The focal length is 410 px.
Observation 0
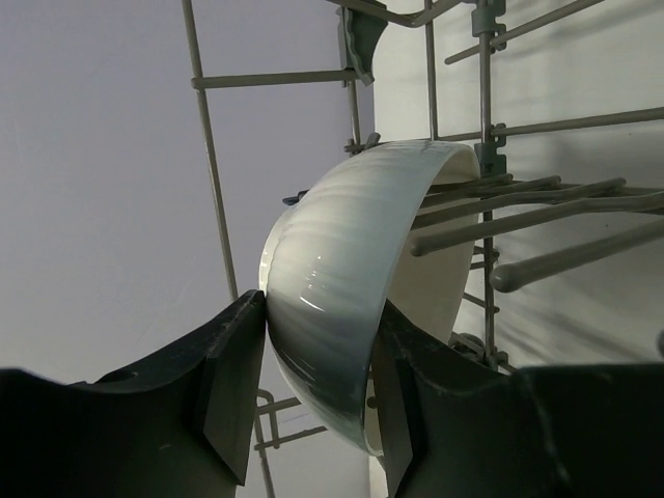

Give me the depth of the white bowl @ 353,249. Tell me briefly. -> 11.6 cm.
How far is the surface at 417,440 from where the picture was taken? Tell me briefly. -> Maybe 7.1 cm.
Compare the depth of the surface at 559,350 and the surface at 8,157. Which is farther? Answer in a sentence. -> The surface at 8,157 is the more distant one.
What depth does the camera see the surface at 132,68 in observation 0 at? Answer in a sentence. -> I'd say 33.4 cm.
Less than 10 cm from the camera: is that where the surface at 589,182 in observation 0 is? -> no
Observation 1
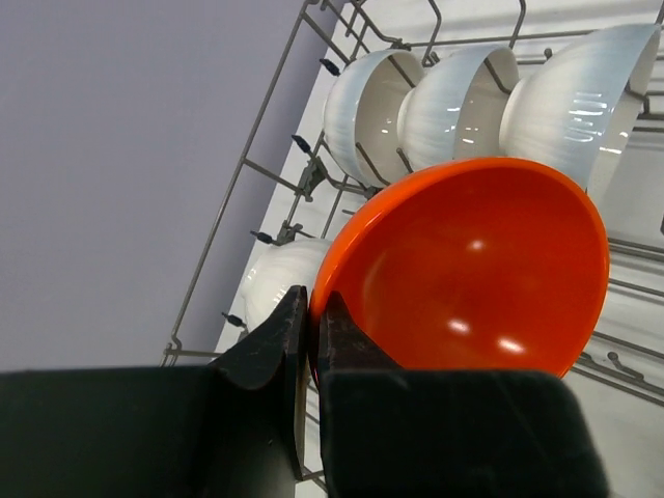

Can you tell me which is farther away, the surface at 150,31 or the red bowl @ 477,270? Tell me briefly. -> Farther: the surface at 150,31
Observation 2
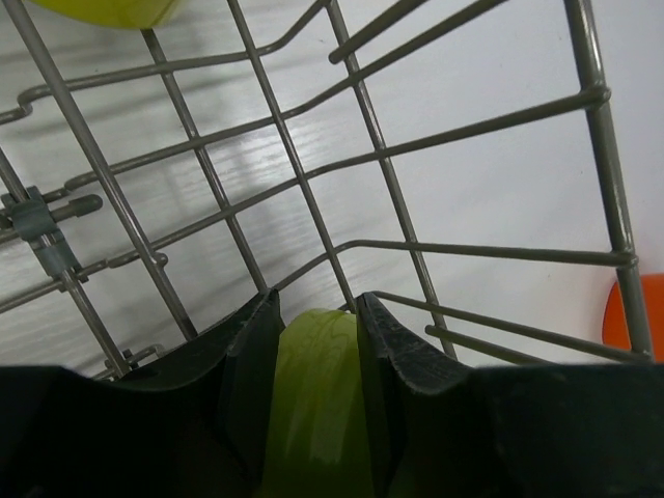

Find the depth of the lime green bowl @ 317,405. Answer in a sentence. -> I'd estimate 12.4 cm.
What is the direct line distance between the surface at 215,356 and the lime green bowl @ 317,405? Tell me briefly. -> Straight line: 4.9 cm.
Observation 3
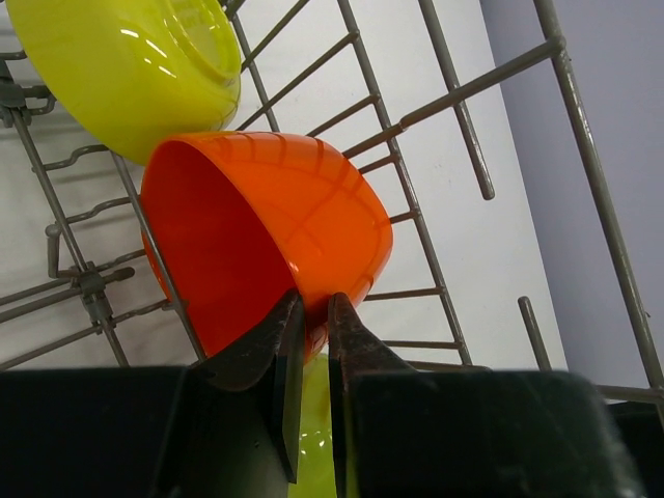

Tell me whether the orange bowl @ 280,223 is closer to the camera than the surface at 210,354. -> yes
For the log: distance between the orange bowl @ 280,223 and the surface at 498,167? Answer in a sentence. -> My estimate is 52.7 cm.
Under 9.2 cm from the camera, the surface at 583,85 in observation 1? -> no
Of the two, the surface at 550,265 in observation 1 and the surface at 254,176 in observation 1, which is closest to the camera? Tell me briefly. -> Should be the surface at 550,265 in observation 1.
